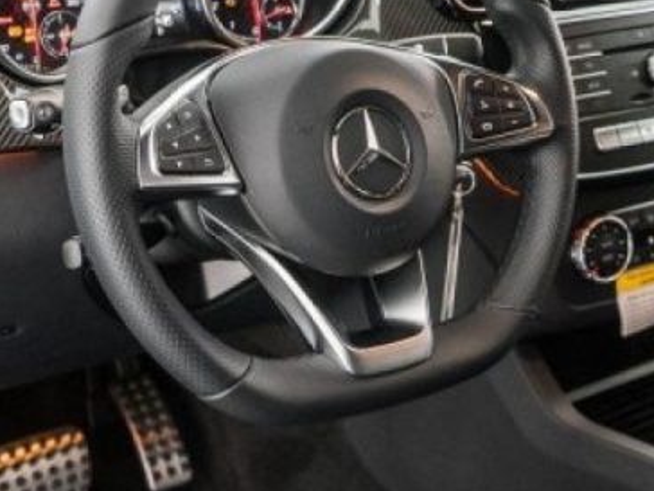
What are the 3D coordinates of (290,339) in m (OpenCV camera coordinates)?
(-0.05, 0.13, 1.97)

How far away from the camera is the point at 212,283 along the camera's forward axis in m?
1.62

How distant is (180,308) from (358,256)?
17 cm

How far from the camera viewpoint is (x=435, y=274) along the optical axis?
1.38m

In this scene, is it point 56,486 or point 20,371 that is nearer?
point 20,371

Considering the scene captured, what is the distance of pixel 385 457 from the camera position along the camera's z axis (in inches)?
80.2

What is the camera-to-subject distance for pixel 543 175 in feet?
4.44

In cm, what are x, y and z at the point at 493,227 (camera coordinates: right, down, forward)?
(21, -2, 172)

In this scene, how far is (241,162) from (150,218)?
8.2 inches

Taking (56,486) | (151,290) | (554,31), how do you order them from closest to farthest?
(151,290) → (554,31) → (56,486)

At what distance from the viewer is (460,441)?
6.32 ft

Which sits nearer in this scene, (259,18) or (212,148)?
(212,148)

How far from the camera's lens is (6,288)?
149 cm

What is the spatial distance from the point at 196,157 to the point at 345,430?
99cm

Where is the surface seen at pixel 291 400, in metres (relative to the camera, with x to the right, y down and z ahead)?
(-0.03, 0.13, 1.19)

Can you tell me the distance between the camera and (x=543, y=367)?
73.4 inches

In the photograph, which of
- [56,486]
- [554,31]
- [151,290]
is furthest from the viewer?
[56,486]

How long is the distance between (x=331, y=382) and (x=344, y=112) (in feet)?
0.79

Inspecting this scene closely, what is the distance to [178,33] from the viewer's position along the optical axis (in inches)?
56.6

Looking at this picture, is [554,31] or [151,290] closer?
[151,290]

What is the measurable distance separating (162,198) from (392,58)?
25 cm

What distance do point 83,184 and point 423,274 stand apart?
35 cm

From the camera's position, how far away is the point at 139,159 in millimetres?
1151
